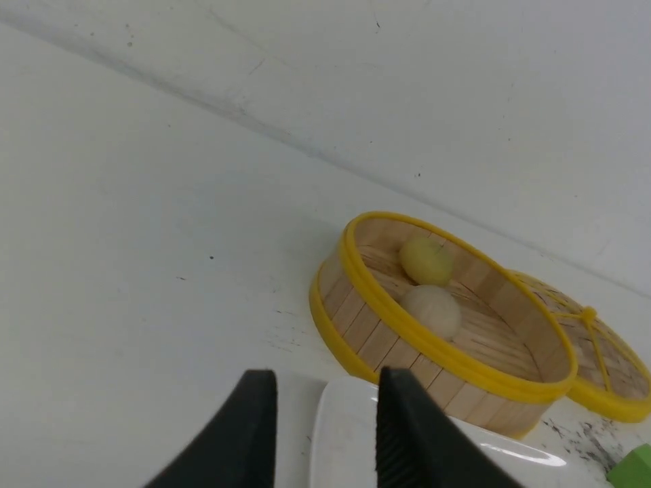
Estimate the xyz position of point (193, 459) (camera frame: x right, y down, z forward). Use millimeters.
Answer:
(-18, 29, 82)

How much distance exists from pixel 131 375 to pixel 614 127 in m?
0.77

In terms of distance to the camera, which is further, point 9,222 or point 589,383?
point 589,383

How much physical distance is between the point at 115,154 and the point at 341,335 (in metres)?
0.27

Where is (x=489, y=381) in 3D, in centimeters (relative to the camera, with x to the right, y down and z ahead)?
(11.7, 9.9, 44.2)

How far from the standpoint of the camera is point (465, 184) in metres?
0.89

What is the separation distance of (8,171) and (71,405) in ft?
0.74

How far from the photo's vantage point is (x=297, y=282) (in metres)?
0.53

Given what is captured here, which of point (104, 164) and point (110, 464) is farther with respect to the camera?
point (104, 164)

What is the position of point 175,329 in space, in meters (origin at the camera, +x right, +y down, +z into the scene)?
(-0.100, 0.057, 0.407)

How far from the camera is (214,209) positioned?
57.0 cm

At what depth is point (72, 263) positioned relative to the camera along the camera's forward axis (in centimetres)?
40.9

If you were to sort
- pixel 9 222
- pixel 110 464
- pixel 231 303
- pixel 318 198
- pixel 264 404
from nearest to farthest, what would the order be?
pixel 264 404 < pixel 110 464 < pixel 9 222 < pixel 231 303 < pixel 318 198

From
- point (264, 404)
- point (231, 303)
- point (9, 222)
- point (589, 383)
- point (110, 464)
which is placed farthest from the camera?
point (589, 383)

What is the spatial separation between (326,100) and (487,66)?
211mm

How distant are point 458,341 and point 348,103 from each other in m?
0.39

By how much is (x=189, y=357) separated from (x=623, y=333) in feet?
2.18

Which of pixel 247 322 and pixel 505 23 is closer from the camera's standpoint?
pixel 247 322

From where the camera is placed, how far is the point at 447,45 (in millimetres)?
780

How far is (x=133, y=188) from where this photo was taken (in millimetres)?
529

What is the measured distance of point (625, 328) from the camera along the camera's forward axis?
86.0cm

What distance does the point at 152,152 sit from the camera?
60.1 cm

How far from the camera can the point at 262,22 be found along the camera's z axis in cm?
73.9
